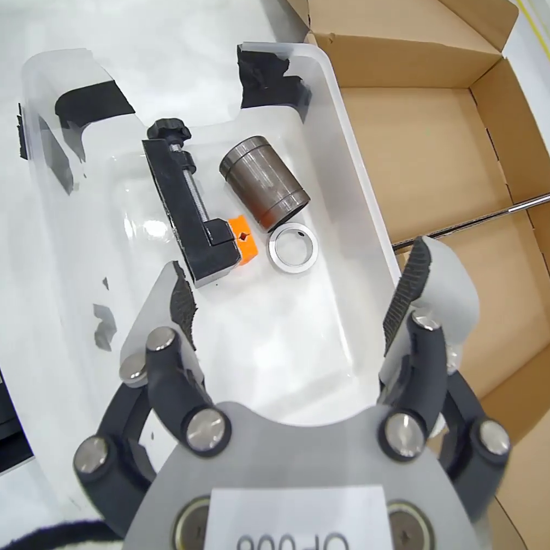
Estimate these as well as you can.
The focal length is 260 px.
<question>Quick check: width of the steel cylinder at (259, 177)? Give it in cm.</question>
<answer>Looks like 5.0 centimetres.</answer>
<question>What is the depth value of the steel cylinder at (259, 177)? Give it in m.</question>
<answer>Its depth is about 0.219 metres.</answer>
